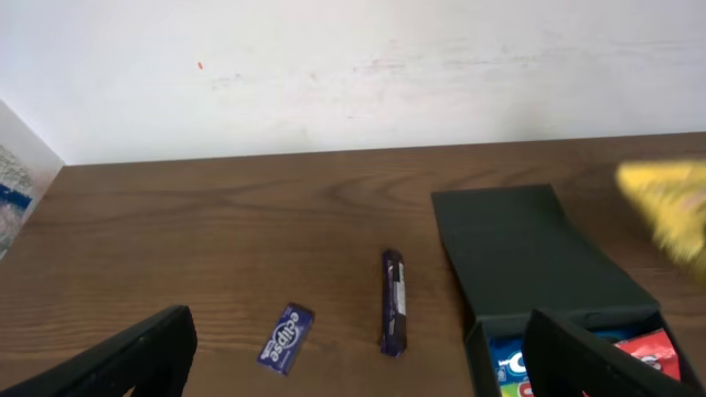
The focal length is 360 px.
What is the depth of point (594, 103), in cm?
63.5
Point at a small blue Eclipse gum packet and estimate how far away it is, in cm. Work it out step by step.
Pixel: (278, 354)
Endpoints: (271, 368), (302, 307)
Span in pixels = √((302 - 271)² + (368 - 307)²) = 68 px
Physical span ≈ 7.9 cm
Depth = focal length · physical span / span in pixels = 360 · 7.9 / 68 = 41.8 cm
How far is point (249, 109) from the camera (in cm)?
62.3
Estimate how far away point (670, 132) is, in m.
0.687
